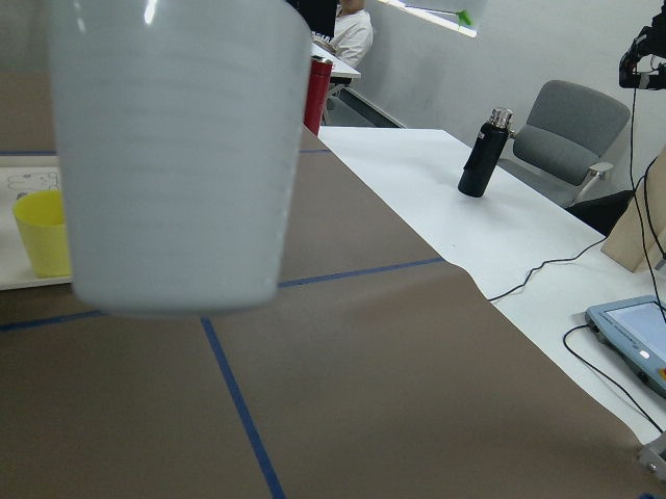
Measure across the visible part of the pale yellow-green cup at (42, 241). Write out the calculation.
Physical size ≈ 9.4 cm
Edge pixels: (36, 193), (47, 276)
Apparent size = √((47 − 36)² + (276 − 193)²) = 84 px
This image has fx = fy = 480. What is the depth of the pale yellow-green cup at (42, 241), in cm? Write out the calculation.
Distance = focal length × physical size ÷ apparent size = 480 × 9.4 ÷ 84 = 53.7 cm
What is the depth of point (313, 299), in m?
0.62
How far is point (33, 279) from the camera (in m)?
0.54
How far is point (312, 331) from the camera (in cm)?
57.5
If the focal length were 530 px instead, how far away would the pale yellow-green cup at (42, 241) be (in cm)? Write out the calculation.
Distance = focal length × physical size ÷ apparent size = 530 × 9.4 ÷ 84 = 59.3 cm
